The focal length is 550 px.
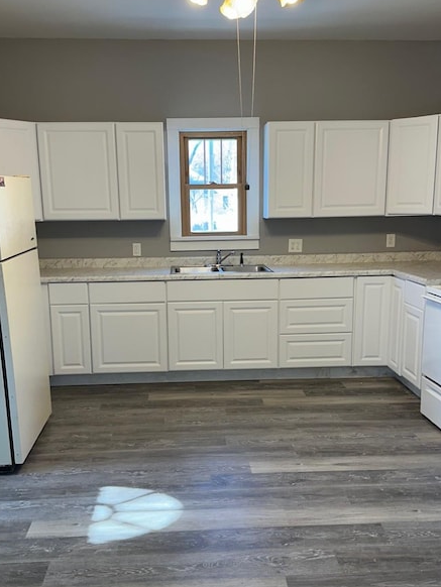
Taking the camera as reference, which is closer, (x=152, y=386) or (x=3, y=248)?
(x=3, y=248)

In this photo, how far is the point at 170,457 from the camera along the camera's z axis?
307 centimetres

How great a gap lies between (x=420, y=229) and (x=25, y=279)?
3.28 metres

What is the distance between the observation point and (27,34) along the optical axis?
13.8 ft

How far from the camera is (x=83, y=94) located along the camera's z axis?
4.38 m

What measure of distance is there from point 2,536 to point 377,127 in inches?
146

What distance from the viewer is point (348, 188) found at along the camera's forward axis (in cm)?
431

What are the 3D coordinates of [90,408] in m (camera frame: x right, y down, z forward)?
(-0.91, 0.81, 3.80)

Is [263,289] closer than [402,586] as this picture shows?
No

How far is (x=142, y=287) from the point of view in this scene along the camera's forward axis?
4.09 m

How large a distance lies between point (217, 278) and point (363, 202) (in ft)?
4.32

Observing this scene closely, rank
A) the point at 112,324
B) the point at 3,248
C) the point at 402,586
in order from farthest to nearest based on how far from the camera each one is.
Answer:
the point at 112,324, the point at 3,248, the point at 402,586

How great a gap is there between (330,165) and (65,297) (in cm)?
226

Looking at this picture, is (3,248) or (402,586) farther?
(3,248)

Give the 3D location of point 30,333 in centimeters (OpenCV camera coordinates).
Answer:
(-110, 23, 317)

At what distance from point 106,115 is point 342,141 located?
1874 mm

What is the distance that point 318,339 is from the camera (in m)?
4.23

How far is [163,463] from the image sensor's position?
2.99 metres

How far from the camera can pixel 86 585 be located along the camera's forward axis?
2.02 metres

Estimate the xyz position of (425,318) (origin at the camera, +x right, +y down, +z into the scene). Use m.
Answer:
(1.33, 0.16, 3.56)

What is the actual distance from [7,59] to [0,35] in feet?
0.53

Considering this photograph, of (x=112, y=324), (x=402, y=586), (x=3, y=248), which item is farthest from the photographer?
(x=112, y=324)

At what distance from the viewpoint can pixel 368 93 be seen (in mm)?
4547
